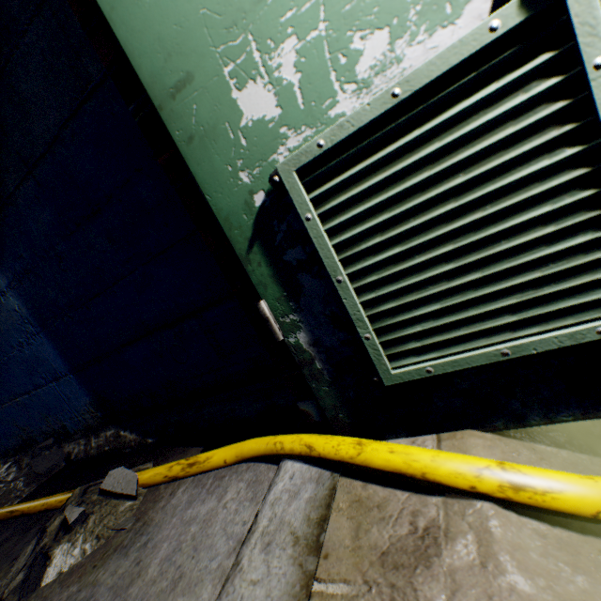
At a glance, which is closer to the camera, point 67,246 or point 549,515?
point 549,515

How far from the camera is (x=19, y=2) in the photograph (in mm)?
1183

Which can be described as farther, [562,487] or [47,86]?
[47,86]

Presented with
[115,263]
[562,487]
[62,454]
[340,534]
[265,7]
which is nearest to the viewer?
[562,487]

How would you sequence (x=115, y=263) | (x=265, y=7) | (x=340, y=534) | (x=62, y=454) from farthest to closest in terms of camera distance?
(x=62, y=454), (x=115, y=263), (x=340, y=534), (x=265, y=7)

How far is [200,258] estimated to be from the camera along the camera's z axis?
4.37 ft

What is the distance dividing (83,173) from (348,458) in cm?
162

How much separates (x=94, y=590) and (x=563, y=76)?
70.5 inches

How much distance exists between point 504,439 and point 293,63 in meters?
1.05

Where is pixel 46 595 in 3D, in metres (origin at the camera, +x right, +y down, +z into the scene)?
(-0.90, 1.05, 1.06)

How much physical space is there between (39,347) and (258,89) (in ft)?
7.49

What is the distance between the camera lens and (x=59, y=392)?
216cm

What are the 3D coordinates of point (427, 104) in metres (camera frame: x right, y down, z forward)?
(0.25, -0.38, 0.58)

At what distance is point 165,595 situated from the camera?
0.83m

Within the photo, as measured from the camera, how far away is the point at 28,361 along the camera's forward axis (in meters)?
2.14

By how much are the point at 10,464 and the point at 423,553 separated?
12.0 feet

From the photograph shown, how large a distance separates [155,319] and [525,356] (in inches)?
60.8

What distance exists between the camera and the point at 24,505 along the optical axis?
178 cm

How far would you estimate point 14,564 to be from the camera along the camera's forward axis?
126 cm

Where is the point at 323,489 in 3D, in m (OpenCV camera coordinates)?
(0.07, 0.54, 0.87)

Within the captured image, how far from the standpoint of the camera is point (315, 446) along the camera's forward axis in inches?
37.6

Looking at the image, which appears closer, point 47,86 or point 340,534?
point 340,534

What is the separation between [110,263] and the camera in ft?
5.01
